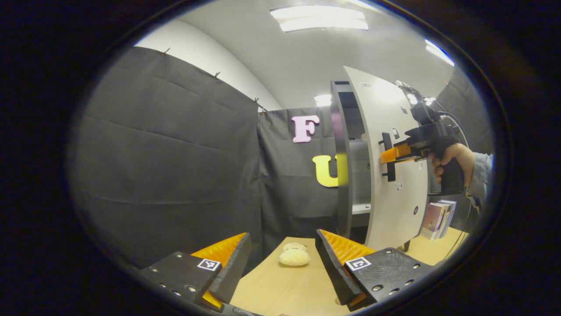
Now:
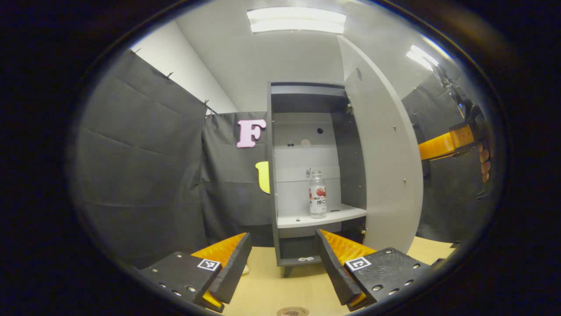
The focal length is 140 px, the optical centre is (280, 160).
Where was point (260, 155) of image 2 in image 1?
[317, 149]
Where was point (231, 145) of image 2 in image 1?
[287, 140]
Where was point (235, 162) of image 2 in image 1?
[292, 156]
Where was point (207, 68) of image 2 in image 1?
[247, 67]
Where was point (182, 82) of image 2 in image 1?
[228, 81]
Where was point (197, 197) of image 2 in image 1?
[256, 191]
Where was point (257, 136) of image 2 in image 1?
[311, 131]
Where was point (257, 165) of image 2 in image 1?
[314, 159]
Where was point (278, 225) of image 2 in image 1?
[353, 212]
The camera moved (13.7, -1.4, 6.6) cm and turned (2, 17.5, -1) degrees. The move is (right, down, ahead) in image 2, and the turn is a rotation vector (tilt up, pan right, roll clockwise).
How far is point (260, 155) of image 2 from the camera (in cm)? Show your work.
Same point in image 1: (317, 149)
Lens distortion: small
Without the rotation = (317, 149) rotated by (-2, -17.5, 1) degrees = (274, 154)
Shift in x = 274 − 260 = 14 px
Pixels from centre = 274 − 280 = -6 px
Depth = (focal length × move right − pixels from centre × move ahead) / shift = (140 × 13.7 − (-6) × 6.6) / 14 = (1918 − (-39.6)) / 14 = 1957.6 / 14 = 139.8 cm
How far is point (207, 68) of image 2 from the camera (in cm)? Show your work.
Same point in image 1: (247, 67)
Lens distortion: too large to triangulate
Depth by eye ≈ 178.7 cm
